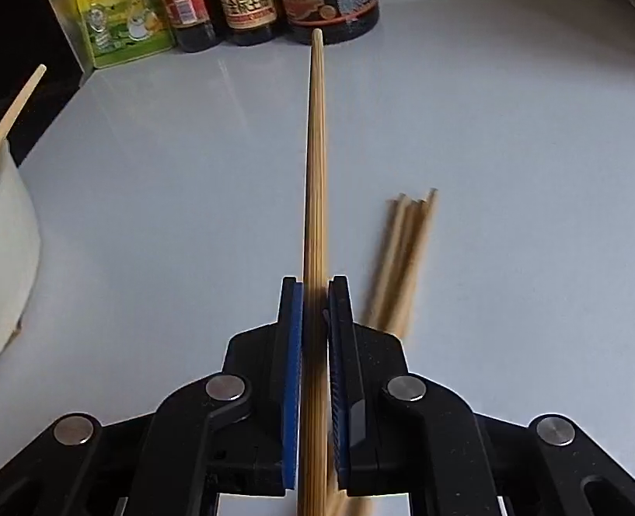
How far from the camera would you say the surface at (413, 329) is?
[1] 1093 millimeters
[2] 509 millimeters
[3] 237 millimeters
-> 3
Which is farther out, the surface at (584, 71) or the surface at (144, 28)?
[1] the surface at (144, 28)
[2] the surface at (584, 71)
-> 1
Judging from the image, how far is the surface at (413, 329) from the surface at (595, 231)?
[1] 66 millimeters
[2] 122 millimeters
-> 2
